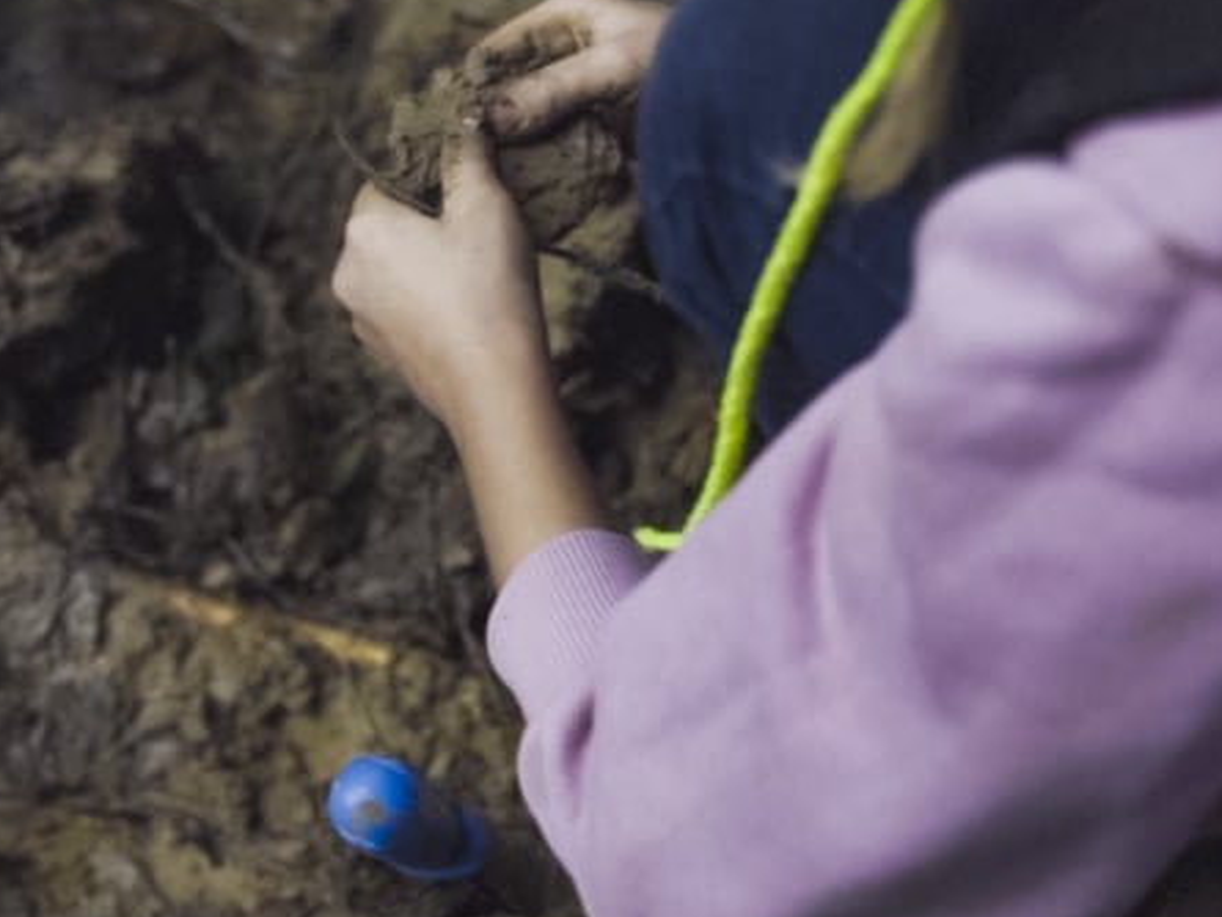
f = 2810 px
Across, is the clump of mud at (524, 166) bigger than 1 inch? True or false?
true

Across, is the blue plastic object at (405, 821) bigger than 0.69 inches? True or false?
true

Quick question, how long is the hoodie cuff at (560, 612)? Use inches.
approximately 2.9 inches

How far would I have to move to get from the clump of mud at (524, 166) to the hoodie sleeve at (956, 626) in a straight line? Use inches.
approximately 17.6 inches

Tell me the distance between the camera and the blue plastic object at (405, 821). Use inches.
approximately 52.4 inches

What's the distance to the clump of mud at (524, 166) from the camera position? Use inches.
approximately 48.5 inches

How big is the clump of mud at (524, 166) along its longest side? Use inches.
approximately 4.3 inches

